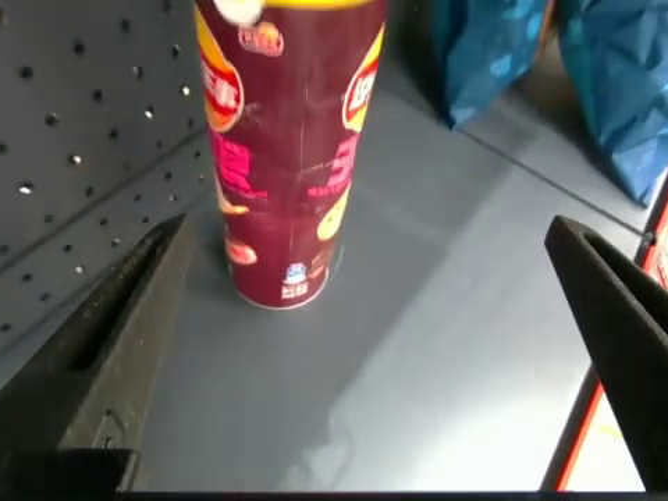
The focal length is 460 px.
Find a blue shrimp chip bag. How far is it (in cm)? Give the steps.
Position in the image: (487, 29)
Endpoints: (440, 63), (530, 63)
Apparent span = 530 - 440 = 90 px
Physical span ≈ 7.7 cm
Depth = focal length · physical span / apparent span = 460 · 7.7 / 90 = 39.4 cm
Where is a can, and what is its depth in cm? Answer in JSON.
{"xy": [288, 49], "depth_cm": 14.6}
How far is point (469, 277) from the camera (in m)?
0.31
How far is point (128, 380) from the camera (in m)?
0.08
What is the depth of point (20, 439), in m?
0.06
